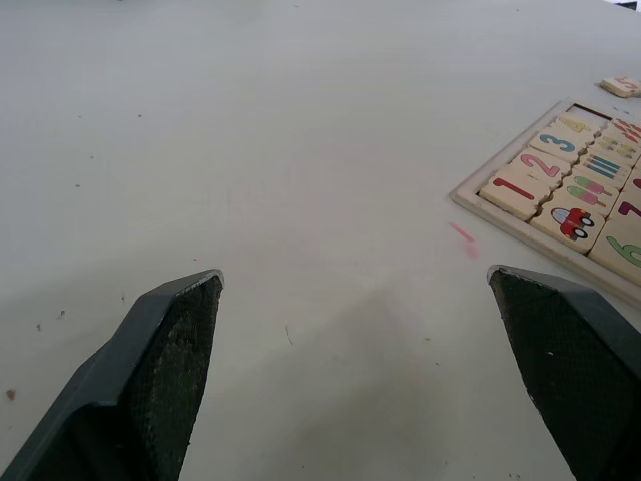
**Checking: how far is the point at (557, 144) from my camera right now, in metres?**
0.249 metres

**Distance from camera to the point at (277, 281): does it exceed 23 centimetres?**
No

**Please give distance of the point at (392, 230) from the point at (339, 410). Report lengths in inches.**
3.3 inches

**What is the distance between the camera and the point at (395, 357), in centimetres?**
13.0 centimetres

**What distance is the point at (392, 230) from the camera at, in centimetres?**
17.3 centimetres

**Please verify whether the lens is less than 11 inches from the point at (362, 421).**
Yes

